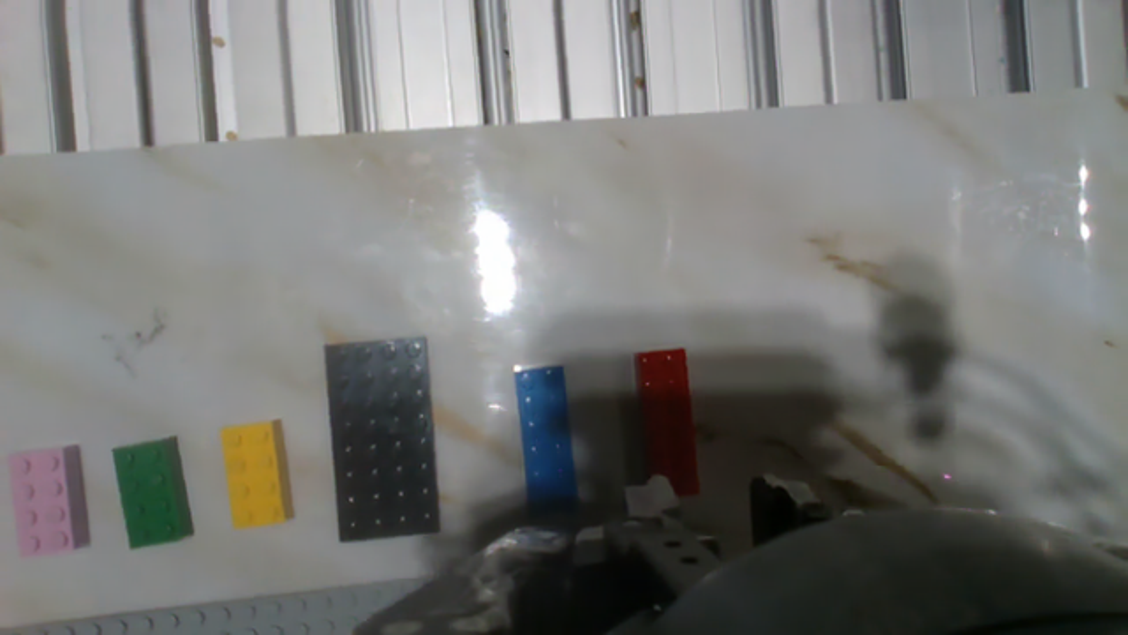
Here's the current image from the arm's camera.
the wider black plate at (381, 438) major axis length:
2.5 inches
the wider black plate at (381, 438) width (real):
1.3 inches
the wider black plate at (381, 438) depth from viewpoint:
10.2 inches
